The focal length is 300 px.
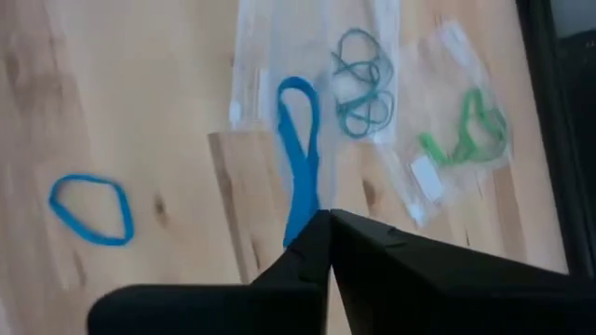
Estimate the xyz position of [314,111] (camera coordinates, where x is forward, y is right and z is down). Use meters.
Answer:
(0.281, 0.013, -0.054)

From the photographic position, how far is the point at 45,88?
9.21 inches

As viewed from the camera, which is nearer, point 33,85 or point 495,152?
point 33,85

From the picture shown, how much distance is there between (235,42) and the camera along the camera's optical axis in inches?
10.51

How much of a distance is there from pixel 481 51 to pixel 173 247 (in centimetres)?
36.6

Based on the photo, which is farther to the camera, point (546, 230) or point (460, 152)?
point (546, 230)

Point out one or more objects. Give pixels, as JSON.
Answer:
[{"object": "bright blue rubber band", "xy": [300, 149]}]

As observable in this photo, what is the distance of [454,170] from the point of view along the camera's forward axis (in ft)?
1.013

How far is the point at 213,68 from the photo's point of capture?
262 millimetres

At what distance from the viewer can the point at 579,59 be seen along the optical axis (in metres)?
0.545

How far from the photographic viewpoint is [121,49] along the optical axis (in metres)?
0.246

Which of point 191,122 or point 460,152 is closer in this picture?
point 191,122

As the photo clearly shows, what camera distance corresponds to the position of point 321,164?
28.2 cm

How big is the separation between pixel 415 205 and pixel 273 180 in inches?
5.63

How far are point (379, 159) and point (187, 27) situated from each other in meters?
0.210

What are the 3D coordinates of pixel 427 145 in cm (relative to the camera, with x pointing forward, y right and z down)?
(30.6, 12.9, -2.4)

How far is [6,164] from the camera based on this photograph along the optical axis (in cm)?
22.7

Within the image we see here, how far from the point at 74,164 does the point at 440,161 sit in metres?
0.328
